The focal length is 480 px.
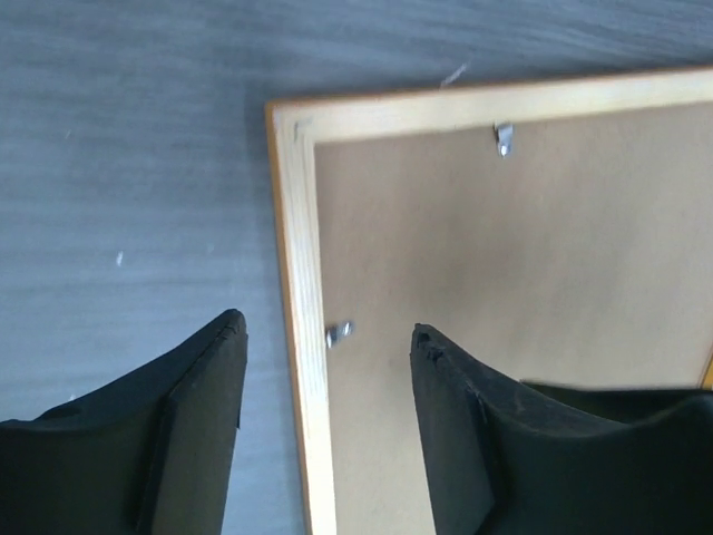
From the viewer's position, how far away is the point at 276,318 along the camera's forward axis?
0.234m

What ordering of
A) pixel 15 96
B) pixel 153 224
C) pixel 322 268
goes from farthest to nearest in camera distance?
pixel 322 268 → pixel 153 224 → pixel 15 96

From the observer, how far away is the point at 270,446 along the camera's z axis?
267 millimetres

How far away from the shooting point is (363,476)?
11.57 inches

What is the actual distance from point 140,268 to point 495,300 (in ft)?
0.601

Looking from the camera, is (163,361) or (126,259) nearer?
(163,361)

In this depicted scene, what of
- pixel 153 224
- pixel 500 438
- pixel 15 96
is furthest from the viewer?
pixel 153 224

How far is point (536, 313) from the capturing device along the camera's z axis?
286 millimetres

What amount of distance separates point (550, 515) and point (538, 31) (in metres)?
0.220

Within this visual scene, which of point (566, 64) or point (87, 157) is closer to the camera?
point (87, 157)

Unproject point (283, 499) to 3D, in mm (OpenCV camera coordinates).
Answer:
(-45, 141, 290)

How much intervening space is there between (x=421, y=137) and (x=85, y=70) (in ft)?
0.435

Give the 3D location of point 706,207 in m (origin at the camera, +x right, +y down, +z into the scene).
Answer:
(0.215, -0.037, 0.302)

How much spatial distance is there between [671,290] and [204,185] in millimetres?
305

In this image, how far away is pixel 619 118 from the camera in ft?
0.802

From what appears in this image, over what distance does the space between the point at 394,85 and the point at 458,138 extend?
37 millimetres

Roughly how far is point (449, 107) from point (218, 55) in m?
0.097

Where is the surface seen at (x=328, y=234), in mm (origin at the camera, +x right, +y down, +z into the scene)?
(-13, -15, 217)

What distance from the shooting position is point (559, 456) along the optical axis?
0.052 metres

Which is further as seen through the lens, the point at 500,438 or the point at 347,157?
the point at 347,157

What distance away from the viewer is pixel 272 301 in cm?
22.9

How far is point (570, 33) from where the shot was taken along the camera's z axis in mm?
226

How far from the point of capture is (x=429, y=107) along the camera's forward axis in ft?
0.671
